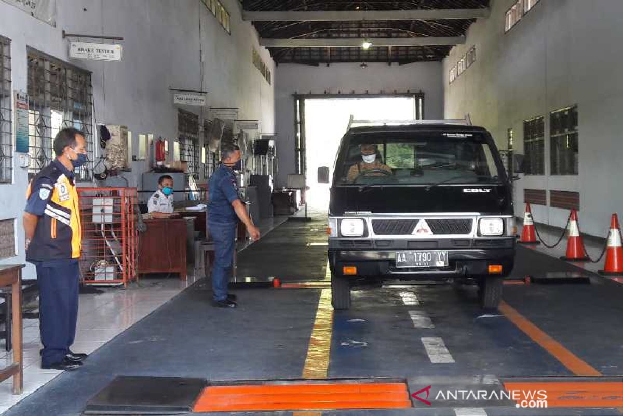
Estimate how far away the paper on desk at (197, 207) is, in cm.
1359.4
